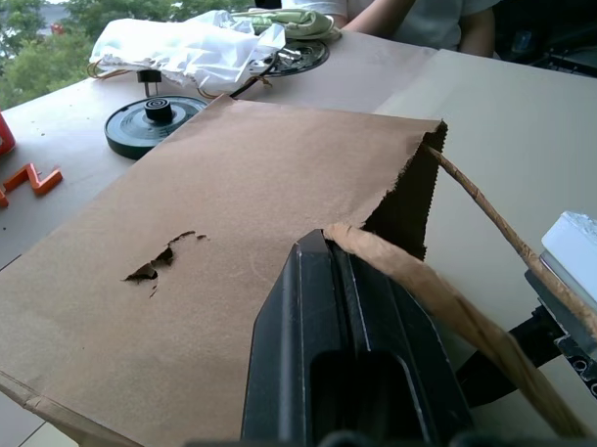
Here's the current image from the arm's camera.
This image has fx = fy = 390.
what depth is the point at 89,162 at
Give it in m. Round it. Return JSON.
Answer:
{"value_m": 0.41}
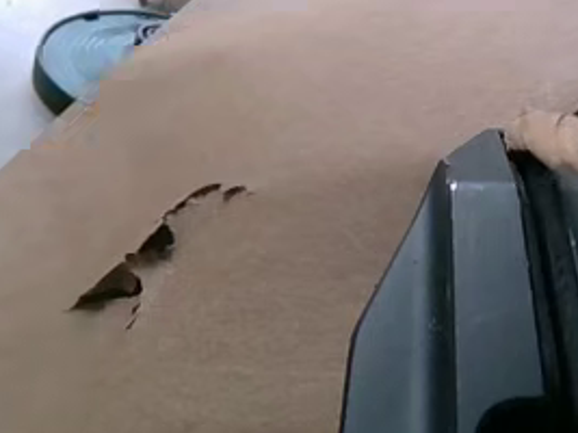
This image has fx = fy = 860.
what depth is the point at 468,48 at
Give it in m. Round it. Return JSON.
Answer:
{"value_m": 0.13}
